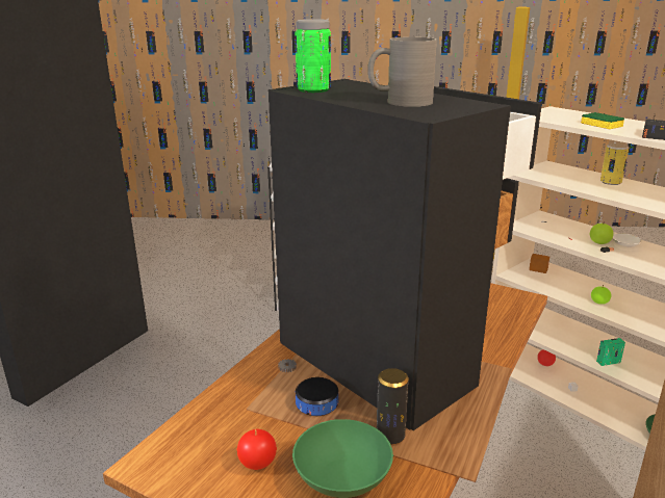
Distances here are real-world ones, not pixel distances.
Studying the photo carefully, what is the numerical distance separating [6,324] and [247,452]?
1.396 meters

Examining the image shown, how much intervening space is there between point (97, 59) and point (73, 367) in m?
1.147

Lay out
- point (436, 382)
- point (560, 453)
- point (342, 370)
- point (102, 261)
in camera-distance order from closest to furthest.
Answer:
point (436, 382)
point (342, 370)
point (560, 453)
point (102, 261)

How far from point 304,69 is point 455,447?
0.740 metres

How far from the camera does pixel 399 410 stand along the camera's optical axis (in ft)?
3.462

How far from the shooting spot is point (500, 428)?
2056 millimetres

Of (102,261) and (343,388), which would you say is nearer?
(343,388)

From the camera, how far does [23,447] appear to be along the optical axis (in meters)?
1.984

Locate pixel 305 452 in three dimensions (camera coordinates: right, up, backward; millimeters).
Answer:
(-47, -351, -1040)

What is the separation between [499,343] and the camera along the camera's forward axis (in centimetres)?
139.4

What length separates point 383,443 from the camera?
103.9cm

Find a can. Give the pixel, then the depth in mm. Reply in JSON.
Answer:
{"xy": [392, 404], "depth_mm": 1048}

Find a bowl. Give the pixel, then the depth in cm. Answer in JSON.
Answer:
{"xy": [342, 457], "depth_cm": 105.8}

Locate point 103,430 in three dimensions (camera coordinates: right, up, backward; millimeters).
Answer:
(-778, -619, -2055)

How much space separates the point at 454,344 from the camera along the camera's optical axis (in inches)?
44.34

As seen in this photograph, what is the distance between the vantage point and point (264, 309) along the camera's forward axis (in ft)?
9.203

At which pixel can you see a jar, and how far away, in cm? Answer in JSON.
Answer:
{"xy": [313, 55], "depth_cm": 110.1}

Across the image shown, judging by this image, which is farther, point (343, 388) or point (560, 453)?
point (560, 453)

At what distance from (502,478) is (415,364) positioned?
39.50 inches

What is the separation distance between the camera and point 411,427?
1.124m
